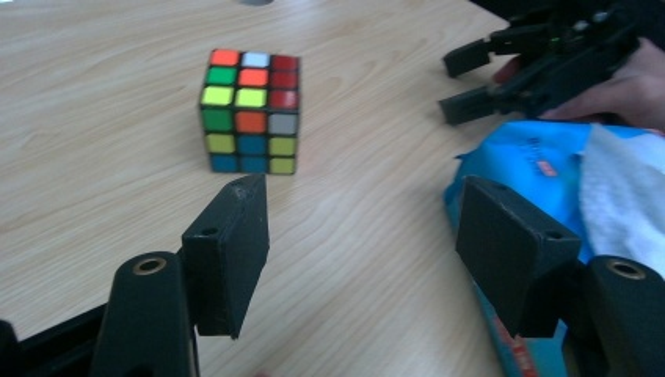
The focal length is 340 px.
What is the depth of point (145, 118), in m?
0.25
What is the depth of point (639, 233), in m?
0.14
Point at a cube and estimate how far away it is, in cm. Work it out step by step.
Location: (250, 110)
Edge pixels: (199, 109), (298, 114)
Size in pixels = sqrt((298 - 199)^2 + (114 - 109)^2) = 99 px
Actual size: about 5.4 cm
Distance = focal length * actual size / size in pixels = 340 * 5.4 / 99 = 18.5 cm
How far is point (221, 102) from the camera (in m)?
0.18
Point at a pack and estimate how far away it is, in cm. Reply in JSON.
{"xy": [518, 161], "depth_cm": 18.0}
